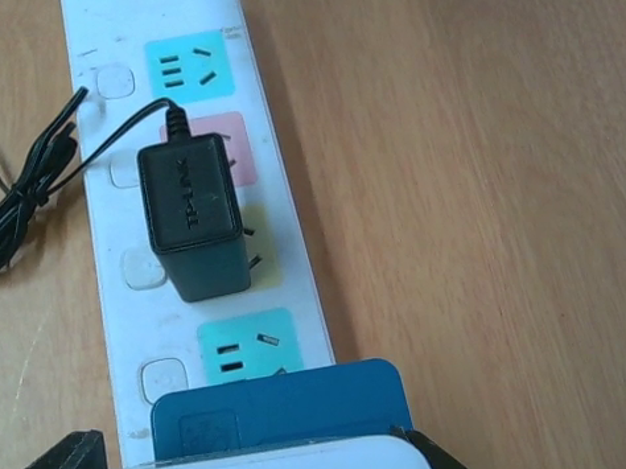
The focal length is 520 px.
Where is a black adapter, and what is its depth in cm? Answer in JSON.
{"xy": [194, 221], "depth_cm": 14.4}
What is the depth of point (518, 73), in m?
0.254
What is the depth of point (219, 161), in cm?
14.8
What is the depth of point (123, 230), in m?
0.195
